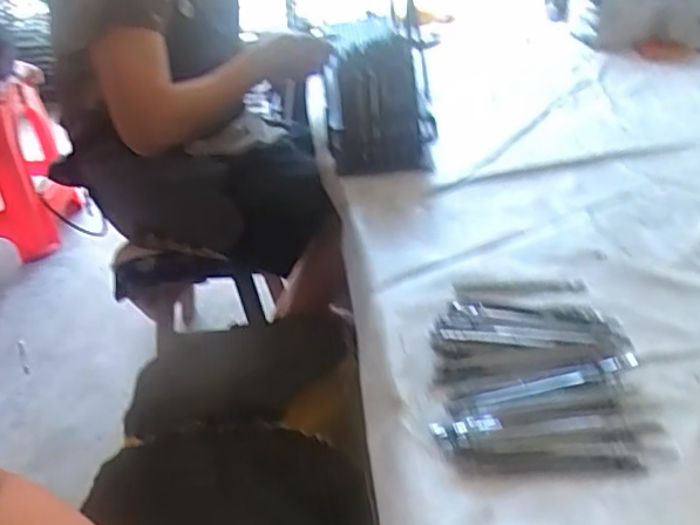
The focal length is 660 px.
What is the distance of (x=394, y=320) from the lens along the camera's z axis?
66.4 cm

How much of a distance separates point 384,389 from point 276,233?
2.016ft

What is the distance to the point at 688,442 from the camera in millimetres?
514

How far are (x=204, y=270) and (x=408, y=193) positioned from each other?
0.404 m

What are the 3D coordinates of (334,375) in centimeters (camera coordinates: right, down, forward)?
(-2.4, 17.1, 100.0)

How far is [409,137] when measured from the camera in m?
0.976

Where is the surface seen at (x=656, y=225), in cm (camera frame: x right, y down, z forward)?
(35.4, -4.3, 78.9)

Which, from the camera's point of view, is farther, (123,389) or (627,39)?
(627,39)

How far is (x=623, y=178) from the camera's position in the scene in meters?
0.899

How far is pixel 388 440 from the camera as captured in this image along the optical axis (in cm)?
54.2

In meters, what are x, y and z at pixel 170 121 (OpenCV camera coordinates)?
(-0.278, -0.219, 1.006)

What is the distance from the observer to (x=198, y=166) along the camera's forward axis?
40.83 inches

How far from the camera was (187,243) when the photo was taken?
1.122 metres

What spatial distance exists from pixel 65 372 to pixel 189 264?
0.502 meters

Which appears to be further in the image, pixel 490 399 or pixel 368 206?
pixel 368 206

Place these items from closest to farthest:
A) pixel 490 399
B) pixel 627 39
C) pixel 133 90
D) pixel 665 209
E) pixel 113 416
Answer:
pixel 490 399 → pixel 665 209 → pixel 133 90 → pixel 113 416 → pixel 627 39

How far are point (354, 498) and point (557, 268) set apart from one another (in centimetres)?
41.4

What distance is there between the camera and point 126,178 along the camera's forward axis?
3.331 ft

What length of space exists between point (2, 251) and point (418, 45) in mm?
1175

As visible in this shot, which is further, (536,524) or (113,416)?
(113,416)

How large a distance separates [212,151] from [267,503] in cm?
55.8

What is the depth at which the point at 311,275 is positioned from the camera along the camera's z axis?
1287 millimetres

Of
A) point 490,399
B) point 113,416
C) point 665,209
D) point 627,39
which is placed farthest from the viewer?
point 627,39
